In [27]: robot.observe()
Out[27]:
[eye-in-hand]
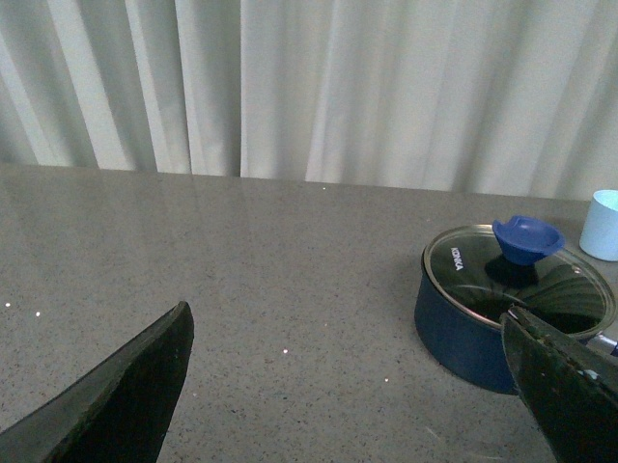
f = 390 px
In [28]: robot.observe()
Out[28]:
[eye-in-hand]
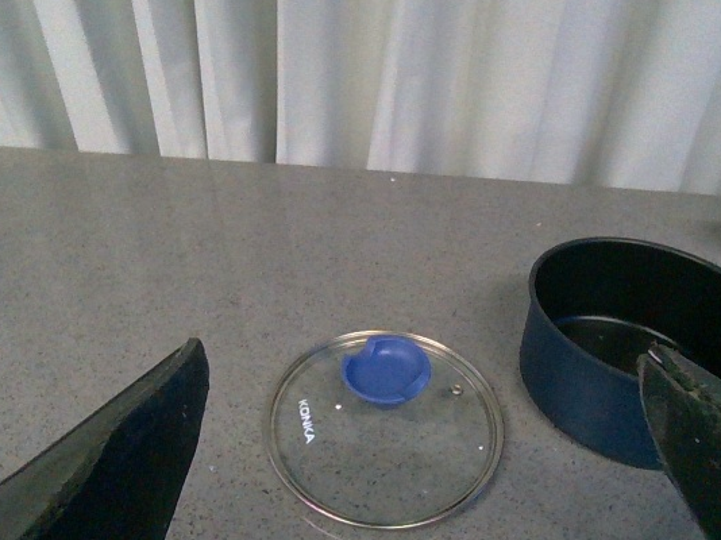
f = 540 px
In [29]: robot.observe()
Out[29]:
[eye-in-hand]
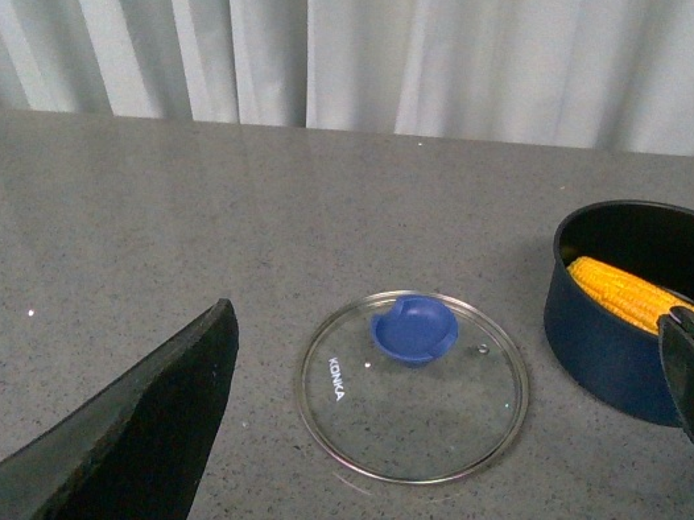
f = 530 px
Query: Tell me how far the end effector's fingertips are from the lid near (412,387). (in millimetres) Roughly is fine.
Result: around 299 millimeters
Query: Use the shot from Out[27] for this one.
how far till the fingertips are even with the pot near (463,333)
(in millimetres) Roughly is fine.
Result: around 175 millimeters
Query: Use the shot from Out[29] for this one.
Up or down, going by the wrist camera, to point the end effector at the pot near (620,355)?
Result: down
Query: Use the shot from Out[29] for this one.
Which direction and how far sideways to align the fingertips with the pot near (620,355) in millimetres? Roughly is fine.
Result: right 139 millimeters
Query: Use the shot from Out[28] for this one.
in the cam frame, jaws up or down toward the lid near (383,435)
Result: down
